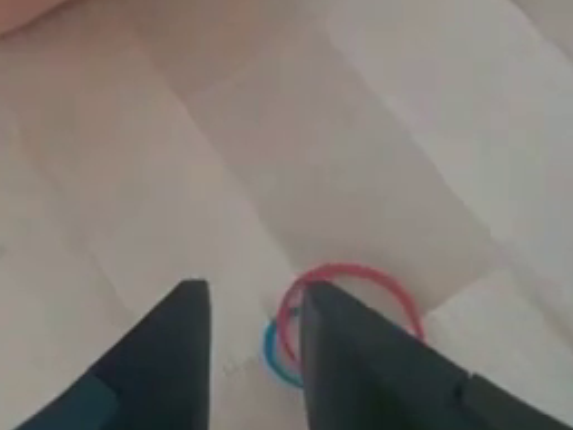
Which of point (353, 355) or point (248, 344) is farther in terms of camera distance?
point (248, 344)

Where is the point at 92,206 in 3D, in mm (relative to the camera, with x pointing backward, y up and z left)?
(-215, 3, 59)

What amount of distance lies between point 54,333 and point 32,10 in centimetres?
10.4

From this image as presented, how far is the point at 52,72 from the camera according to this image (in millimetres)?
230

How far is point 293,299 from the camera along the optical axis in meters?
0.199

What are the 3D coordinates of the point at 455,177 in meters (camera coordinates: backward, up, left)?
(-0.203, 0.010, -0.044)

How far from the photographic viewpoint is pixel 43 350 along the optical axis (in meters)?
0.205

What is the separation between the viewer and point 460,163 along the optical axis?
0.203m

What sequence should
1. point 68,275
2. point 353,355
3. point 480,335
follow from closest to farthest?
point 353,355 → point 480,335 → point 68,275

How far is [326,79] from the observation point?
21.6 cm

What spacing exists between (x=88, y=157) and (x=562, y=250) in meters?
0.136

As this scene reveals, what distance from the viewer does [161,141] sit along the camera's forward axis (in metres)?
0.218

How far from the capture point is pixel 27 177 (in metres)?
0.221

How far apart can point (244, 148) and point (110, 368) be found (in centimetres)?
14.3

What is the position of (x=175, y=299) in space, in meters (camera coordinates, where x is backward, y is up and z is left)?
(-0.099, -0.012, 0.016)

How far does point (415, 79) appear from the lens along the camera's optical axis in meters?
0.212

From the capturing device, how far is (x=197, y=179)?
8.39 inches

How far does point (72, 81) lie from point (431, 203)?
0.118 metres

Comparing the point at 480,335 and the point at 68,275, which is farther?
the point at 68,275

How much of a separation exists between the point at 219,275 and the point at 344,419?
11.8 centimetres

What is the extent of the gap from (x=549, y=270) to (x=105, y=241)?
0.121 meters

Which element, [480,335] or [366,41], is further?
[366,41]

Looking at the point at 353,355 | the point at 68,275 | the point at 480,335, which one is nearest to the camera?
the point at 353,355
